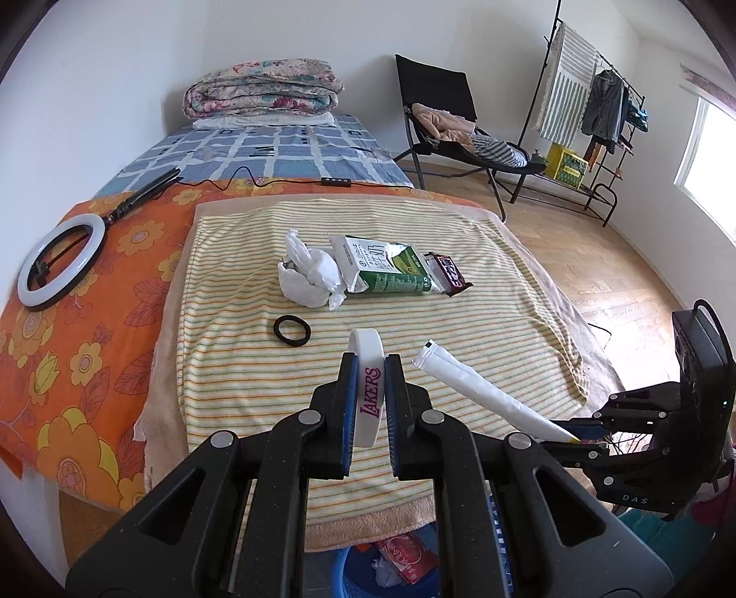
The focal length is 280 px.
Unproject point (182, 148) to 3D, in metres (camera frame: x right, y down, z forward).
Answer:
(-0.706, -0.537, 0.803)

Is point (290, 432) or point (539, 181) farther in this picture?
point (539, 181)

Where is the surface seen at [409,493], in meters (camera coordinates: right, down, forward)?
(0.036, 0.179, 0.201)

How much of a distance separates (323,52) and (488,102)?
120.7 centimetres

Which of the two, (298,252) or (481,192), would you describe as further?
(481,192)

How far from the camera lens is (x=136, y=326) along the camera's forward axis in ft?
0.88

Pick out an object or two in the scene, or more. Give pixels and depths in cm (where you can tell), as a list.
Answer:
- brown candy wrapper (449,274): 40.4 cm
- ring light (62,260)
- clothes rack (594,115)
- black hair tie (292,330)
- green milk carton (387,269): 34.9 cm
- striped towel (460,322): 36.0 cm

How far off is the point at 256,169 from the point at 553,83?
1.94 metres

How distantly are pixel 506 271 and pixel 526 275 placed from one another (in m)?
0.06

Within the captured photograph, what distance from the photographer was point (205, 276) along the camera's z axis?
328 mm

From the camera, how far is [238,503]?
0.05 metres

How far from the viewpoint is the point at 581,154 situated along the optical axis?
1.78 metres

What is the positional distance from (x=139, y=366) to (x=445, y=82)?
2.00 m

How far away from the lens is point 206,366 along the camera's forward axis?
247 mm

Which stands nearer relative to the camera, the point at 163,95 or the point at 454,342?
the point at 454,342

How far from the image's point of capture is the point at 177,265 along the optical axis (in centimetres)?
34.5

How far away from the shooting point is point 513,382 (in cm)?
30.5

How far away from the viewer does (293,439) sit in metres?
0.07
